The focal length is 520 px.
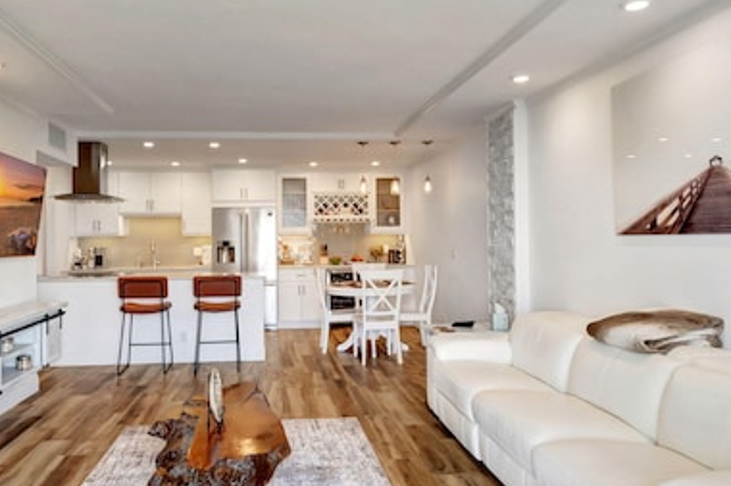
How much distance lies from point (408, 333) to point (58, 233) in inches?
202

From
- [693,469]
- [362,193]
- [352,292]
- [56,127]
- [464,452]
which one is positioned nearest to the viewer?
[693,469]

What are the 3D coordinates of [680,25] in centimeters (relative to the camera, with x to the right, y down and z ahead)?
(165, -116, 297)

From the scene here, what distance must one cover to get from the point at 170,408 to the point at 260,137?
9.85ft

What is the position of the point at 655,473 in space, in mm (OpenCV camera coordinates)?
(1056, 856, 2048)

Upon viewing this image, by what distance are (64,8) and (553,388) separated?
3434mm

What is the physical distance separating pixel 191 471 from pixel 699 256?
2715 mm

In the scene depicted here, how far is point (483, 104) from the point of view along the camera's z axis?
4657 mm

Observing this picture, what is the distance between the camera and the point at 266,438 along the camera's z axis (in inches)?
91.1

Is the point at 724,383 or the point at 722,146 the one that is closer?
the point at 724,383

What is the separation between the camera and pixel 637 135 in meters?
3.26

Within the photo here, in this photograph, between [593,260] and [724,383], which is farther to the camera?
[593,260]

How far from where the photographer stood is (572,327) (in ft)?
11.1

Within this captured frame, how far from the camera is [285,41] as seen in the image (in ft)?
10.2

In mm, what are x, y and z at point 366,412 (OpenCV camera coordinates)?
(-17, 1337, 4124)

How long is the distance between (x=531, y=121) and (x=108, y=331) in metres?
4.73

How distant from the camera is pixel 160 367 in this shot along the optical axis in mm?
5390

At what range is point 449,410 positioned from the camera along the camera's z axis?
11.8 ft

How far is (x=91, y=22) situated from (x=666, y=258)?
3.43 meters

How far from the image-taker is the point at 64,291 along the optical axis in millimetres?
5305

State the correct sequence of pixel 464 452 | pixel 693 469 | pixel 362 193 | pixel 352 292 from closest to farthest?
pixel 693 469, pixel 464 452, pixel 352 292, pixel 362 193

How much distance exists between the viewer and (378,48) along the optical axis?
10.8 ft

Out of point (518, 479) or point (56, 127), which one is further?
point (56, 127)
